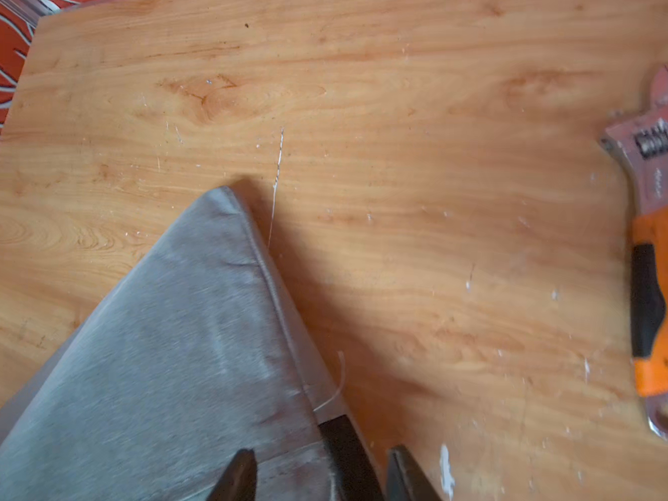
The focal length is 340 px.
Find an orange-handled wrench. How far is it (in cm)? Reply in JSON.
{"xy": [663, 251], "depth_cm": 18.7}
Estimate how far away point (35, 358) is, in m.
0.410
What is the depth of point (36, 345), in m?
0.414
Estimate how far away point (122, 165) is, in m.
0.414
